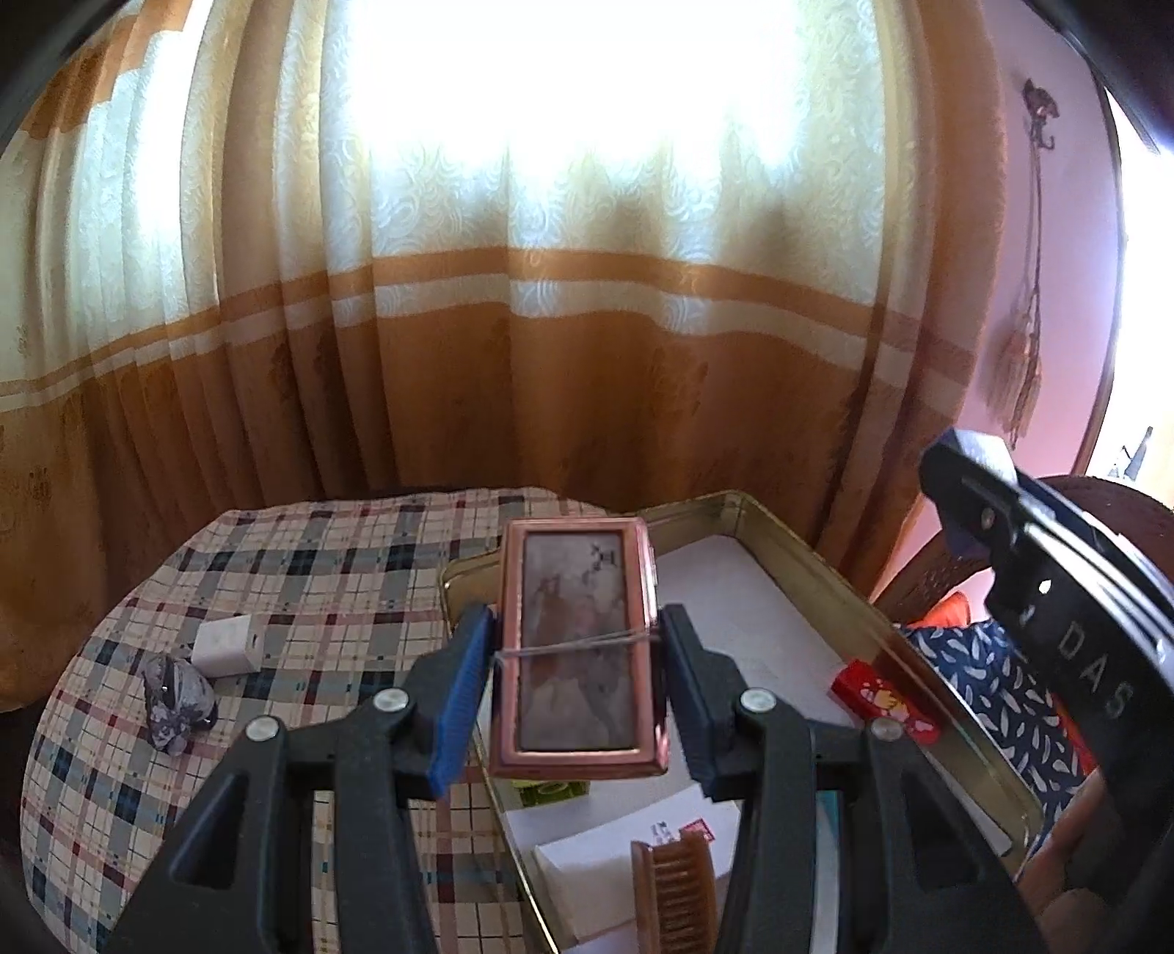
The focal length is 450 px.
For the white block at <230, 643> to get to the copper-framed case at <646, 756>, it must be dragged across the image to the right.
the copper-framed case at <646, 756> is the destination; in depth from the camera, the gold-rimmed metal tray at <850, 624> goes closer
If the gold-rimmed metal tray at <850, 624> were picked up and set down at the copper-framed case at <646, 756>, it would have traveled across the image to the left.
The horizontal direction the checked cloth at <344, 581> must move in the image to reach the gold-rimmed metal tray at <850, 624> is right.
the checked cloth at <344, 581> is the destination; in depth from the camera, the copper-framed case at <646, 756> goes farther
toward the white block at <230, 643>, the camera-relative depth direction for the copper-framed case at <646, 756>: farther
